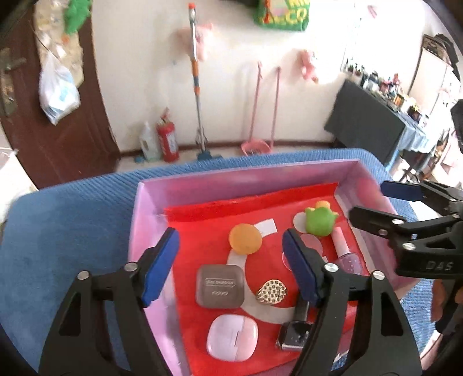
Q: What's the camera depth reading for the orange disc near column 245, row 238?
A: Roughly 0.196 m from the viewpoint.
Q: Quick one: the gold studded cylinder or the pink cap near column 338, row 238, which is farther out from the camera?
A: The more distant is the pink cap.
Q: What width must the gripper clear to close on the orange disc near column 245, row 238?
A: roughly 0.039 m
